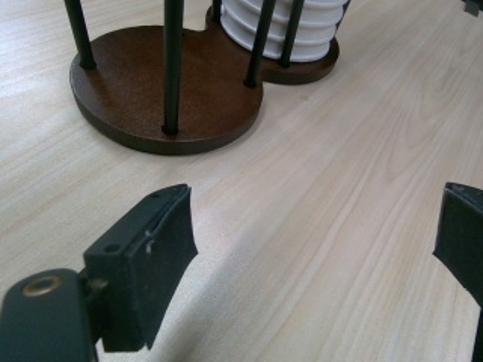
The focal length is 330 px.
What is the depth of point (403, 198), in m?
0.203
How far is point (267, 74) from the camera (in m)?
0.229
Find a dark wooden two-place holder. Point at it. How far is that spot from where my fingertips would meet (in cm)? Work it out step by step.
Where the fingertips would meet: pixel (311, 202), depth: about 11.4 cm
Dark wooden two-place holder: pixel (171, 101), depth: about 14.9 cm
Ahead = object depth - fingertip depth = 14.9 - 11.4 = 3.5 cm
Right of the fingertips: about -6.1 cm
Down from the fingertips: about -4.4 cm
Distance = sqrt(ahead^2 + right^2 + down^2) = sqrt(3.5^2 + (-6.1)^2 + (-4.4)^2) = 8.3 cm
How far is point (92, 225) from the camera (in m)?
0.142
